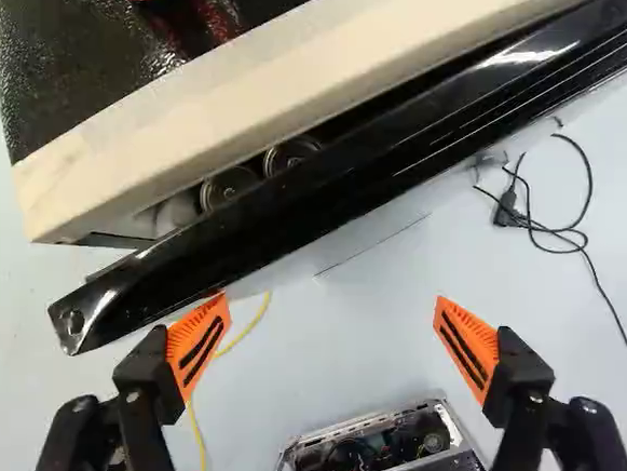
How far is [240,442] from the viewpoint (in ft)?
2.970

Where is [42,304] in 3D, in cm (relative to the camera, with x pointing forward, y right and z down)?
(109.2, -111.0, 28.3)

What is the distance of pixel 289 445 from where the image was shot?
2.628ft

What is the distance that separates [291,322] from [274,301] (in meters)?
0.097

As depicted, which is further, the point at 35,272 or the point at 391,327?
the point at 35,272

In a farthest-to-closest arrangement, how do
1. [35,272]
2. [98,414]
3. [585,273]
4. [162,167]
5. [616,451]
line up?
[35,272]
[585,273]
[162,167]
[98,414]
[616,451]

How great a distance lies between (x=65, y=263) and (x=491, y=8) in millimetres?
1487

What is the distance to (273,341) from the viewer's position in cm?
93.0

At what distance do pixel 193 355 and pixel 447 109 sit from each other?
0.605 feet

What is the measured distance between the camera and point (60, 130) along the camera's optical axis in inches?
6.53

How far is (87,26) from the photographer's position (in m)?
0.176

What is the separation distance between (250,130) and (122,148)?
0.242 ft

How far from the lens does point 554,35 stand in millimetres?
126

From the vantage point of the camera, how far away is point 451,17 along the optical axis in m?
0.128

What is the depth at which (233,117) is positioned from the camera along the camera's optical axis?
0.143 m

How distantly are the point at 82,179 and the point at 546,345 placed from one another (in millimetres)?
1173

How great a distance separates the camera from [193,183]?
170 millimetres

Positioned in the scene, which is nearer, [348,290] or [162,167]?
[162,167]

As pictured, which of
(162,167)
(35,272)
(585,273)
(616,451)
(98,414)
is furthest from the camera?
(35,272)

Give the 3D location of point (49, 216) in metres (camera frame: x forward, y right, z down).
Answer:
(0.157, -0.153, -0.011)

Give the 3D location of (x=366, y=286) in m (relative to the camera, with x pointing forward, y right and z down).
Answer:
(0.900, 0.189, 0.183)

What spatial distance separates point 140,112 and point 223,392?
103.9cm
